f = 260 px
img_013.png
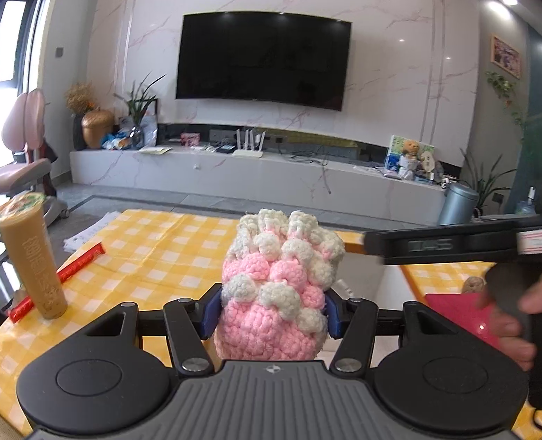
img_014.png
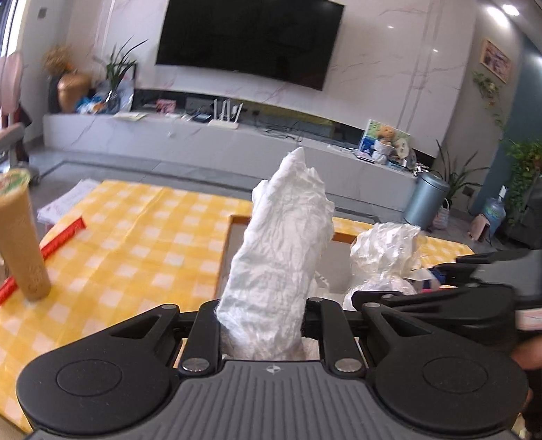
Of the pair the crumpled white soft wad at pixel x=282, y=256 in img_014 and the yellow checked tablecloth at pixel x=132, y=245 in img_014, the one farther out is the yellow checked tablecloth.
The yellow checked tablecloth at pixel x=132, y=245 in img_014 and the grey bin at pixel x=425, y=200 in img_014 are 1.8 m apart.
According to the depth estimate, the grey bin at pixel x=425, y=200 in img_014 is 1.6 m from the camera.
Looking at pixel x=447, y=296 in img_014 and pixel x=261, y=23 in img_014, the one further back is pixel x=261, y=23 in img_014.
